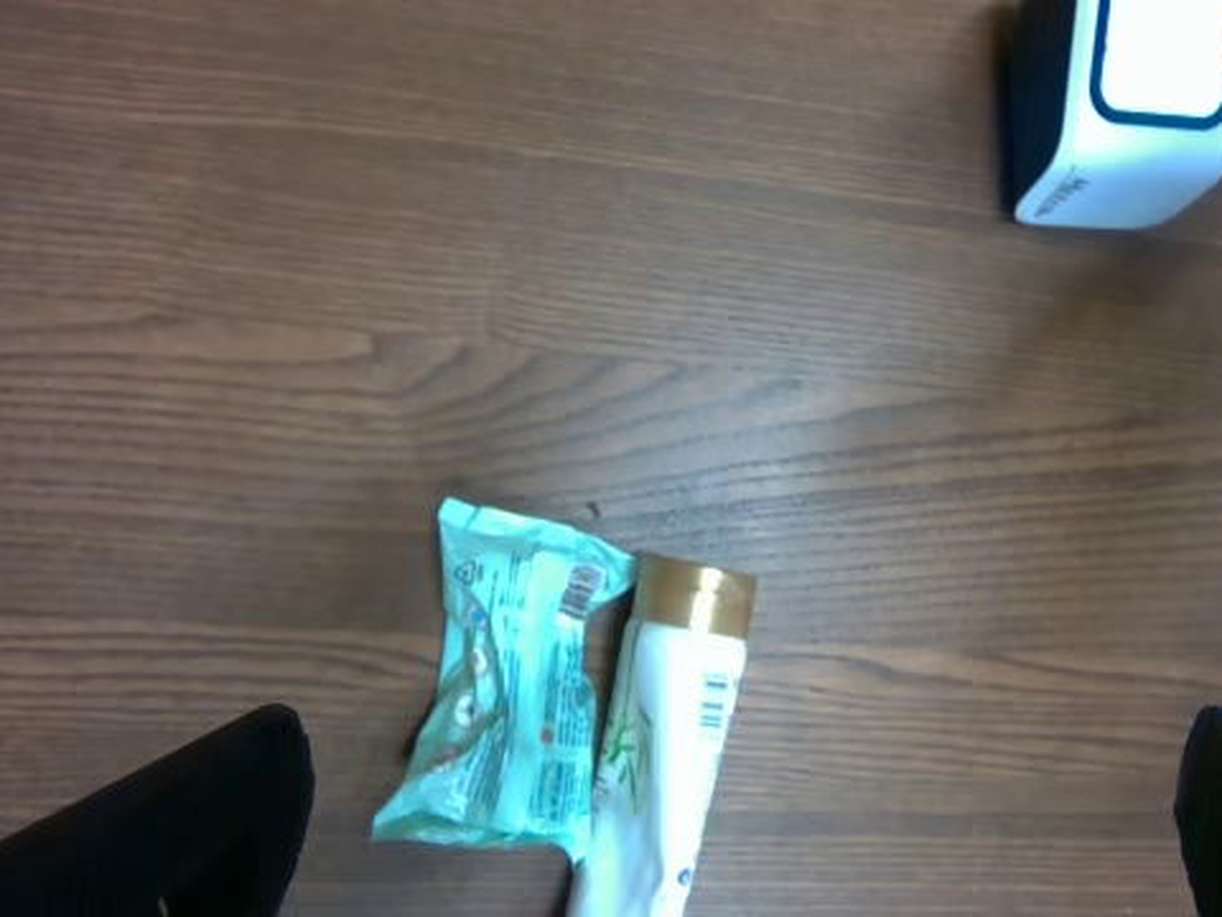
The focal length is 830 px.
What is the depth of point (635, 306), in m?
0.369
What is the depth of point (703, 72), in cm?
38.8
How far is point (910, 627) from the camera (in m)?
0.377
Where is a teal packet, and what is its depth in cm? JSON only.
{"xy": [492, 790], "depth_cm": 30.3}
